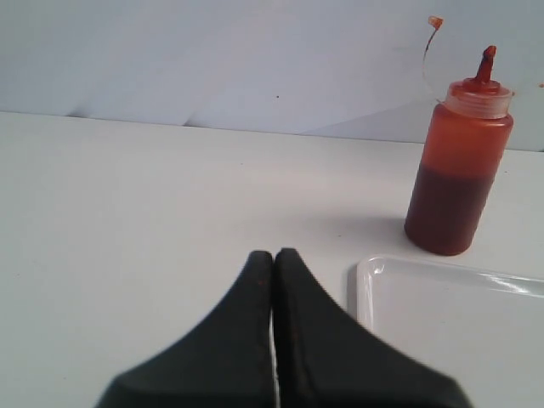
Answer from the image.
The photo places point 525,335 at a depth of 353 mm.
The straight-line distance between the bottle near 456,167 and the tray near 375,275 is 128 mm.
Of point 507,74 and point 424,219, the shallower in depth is point 424,219.
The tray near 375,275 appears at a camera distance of 407 mm.
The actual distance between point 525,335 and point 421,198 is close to 149 mm.
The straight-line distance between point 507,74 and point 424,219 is 326 mm.
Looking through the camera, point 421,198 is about 432 mm away.
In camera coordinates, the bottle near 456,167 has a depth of 393 mm.
